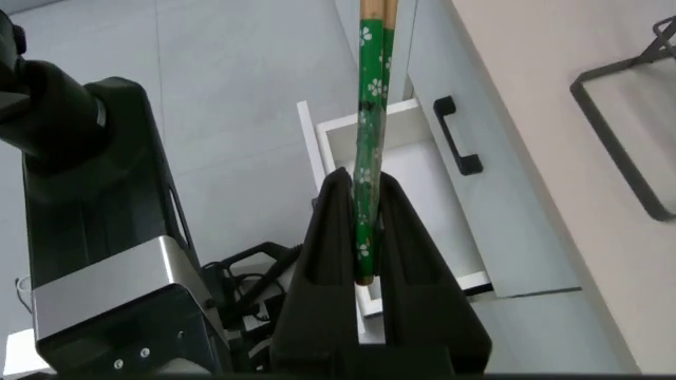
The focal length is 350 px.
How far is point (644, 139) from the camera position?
24.0 cm

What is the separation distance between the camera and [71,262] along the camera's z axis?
1.006 feet

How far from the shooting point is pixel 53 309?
0.294 m

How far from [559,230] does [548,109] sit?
0.093 meters

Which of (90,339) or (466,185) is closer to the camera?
(90,339)

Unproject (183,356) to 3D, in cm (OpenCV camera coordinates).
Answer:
(-13.0, 14.3, 29.2)

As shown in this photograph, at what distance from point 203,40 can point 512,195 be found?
58.78 inches

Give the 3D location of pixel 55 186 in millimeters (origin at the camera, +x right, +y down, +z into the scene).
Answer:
(-273, -3, 332)

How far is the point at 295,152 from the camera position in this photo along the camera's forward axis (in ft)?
3.840

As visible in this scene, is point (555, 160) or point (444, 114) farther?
point (444, 114)

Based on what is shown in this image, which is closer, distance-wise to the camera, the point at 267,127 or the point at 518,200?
the point at 518,200

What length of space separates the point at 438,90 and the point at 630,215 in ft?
0.881

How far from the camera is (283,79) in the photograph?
1294 millimetres

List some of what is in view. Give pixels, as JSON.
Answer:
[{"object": "open white drawer", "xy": [423, 216]}]

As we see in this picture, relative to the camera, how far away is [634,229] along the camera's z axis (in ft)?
0.739

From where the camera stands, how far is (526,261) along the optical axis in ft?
1.085

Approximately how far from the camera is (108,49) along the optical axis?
155.9cm

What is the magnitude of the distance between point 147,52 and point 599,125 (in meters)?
1.707
